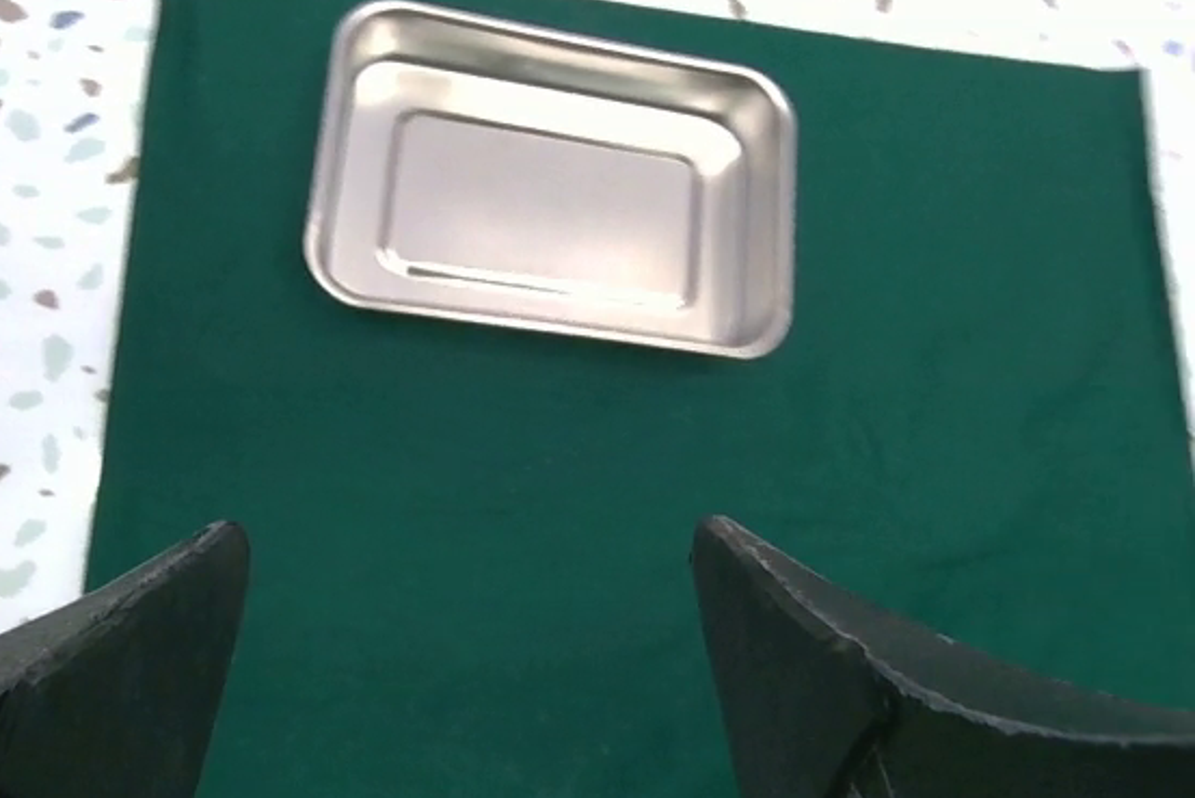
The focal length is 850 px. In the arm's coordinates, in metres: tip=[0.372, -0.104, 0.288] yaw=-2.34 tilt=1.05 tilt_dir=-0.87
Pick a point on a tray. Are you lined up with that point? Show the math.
Tray: at (519, 176)
Going straight down, the gripper lands at: (398, 549)
Error right in the image ≈ 0.060 m
Error up in the image ≈ 0.201 m
Image right, in the arm's axes = (cos(yaw), sin(yaw)) = (cos(-2.34), sin(-2.34)) = (-0.696, -0.718)
Image up, in the arm's axes = (-sin(yaw), cos(yaw)) = (0.718, -0.696)
Move = error right × image right + error up × image up = 0.060 × (-0.696, -0.718) + 0.201 × (0.718, -0.696) = (0.103, -0.183) m
Target = tip + move = (0.372, -0.104) + (0.103, -0.183) = (0.475, -0.287) m
Length of the move = √(0.103² + (-0.183)²) = 0.210 m
Lined up (within 0.02 m)? 0.210 ≥ 0.02, so no
